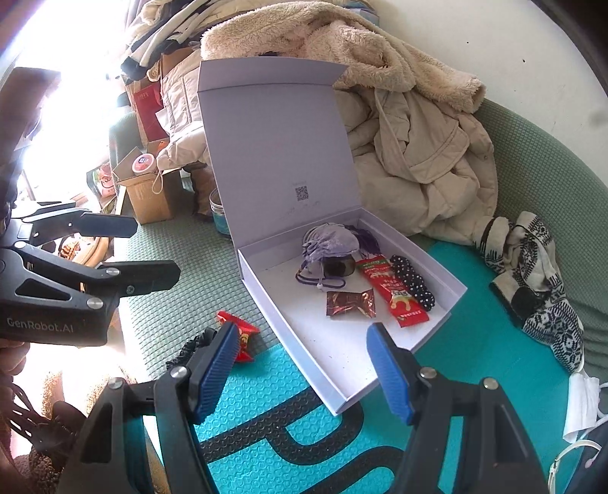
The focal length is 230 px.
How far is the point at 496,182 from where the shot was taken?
36.4 centimetres

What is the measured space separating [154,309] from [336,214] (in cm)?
30.7

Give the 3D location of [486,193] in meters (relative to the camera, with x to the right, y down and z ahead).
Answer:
(0.410, -0.146, 0.388)

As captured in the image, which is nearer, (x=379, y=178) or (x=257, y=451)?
(x=257, y=451)

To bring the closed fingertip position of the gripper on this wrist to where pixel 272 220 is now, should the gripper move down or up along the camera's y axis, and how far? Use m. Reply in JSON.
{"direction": "up", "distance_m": 0.088}

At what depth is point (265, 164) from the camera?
0.941 feet

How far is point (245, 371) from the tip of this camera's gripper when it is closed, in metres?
0.145

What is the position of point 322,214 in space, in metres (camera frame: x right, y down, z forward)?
(0.027, -0.067, 0.344)

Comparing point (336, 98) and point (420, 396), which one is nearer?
point (420, 396)

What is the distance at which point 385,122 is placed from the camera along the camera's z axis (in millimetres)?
323

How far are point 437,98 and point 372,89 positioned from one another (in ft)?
0.524

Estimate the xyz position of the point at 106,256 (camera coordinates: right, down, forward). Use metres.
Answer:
(-0.565, -0.008, 0.487)

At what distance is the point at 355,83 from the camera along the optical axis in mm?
304

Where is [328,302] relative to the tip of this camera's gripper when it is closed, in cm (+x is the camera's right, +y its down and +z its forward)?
(3.0, 2.0, 16.7)

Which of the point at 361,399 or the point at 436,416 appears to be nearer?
the point at 436,416

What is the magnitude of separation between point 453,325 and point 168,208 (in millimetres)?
541

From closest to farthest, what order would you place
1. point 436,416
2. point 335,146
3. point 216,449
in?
point 436,416 < point 216,449 < point 335,146

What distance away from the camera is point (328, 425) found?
0.190 meters

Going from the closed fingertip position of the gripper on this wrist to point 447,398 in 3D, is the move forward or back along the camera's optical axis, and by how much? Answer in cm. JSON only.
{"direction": "back", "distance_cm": 7.4}

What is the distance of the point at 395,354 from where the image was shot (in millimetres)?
84

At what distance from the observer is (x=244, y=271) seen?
11.55 inches

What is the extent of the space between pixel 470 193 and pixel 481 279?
166mm

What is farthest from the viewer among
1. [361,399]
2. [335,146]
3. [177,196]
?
[177,196]

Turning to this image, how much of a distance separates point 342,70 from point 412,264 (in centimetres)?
32.8

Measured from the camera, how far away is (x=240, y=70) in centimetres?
21.6

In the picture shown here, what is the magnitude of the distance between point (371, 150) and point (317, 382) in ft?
1.304

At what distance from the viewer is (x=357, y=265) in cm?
34.1
